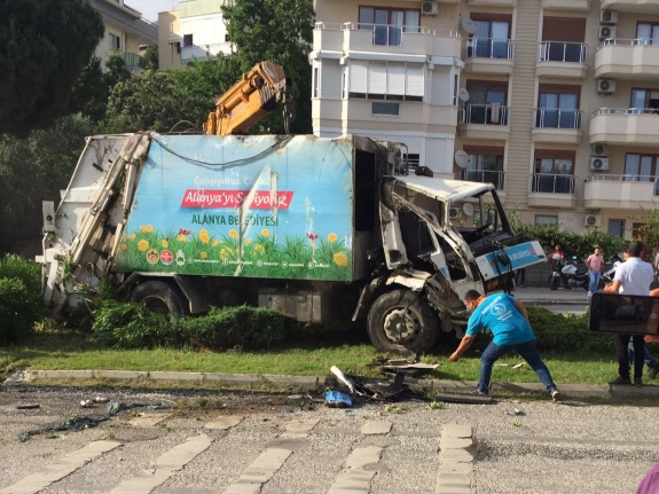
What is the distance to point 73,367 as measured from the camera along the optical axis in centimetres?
921

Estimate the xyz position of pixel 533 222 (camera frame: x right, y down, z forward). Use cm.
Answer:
(907, -107, 2954)

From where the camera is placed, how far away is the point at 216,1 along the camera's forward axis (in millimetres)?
52796

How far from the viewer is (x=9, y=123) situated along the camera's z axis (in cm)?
1849

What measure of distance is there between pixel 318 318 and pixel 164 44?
5172cm

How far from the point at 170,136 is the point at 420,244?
434 cm

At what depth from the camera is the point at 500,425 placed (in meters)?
6.94

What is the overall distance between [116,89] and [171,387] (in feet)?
105

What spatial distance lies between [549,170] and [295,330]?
2229 centimetres

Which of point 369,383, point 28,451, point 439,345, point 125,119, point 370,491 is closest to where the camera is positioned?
point 370,491

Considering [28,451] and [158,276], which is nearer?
[28,451]

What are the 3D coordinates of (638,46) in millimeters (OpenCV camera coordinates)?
(13199, -8556, 28183)

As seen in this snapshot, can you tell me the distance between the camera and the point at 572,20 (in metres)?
29.6

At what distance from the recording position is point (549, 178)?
29.7 m

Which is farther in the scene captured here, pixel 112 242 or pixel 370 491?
pixel 112 242

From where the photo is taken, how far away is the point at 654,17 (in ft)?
96.6

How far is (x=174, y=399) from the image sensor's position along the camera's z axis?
26.5 ft

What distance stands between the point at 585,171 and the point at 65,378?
26293 millimetres

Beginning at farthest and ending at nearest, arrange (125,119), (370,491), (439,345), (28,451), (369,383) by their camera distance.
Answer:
(125,119) → (439,345) → (369,383) → (28,451) → (370,491)

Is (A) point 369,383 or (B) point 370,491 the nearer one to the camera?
(B) point 370,491

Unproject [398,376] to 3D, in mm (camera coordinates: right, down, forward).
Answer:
(845, 1589, 8203)

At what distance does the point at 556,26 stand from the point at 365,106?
384 inches

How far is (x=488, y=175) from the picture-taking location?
99.0ft
